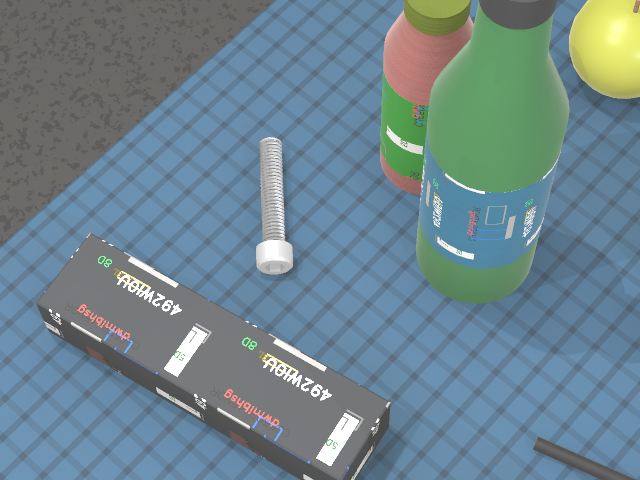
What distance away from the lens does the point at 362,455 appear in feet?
2.19

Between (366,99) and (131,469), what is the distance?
0.24 m

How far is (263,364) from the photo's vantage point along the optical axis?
67.4cm

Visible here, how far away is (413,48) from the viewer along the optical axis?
2.145 feet

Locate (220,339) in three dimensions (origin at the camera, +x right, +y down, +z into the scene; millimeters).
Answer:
(-47, 47, 680)

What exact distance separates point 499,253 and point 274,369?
4.68 inches

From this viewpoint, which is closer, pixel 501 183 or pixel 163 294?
pixel 501 183

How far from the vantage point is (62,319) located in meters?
0.69

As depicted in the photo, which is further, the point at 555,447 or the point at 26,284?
the point at 26,284

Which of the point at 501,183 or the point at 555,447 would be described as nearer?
the point at 501,183

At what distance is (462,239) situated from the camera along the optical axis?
66.8 centimetres

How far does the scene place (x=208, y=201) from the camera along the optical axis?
755 millimetres

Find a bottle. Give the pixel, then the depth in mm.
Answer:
(491,153), 599 mm

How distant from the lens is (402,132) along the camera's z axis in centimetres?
70.7

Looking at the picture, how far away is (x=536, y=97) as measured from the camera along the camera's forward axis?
0.58 m

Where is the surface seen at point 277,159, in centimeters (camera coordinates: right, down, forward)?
(-2.2, -4.2, 75.1)

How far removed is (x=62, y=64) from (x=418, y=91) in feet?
3.16

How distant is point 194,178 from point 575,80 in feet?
0.70
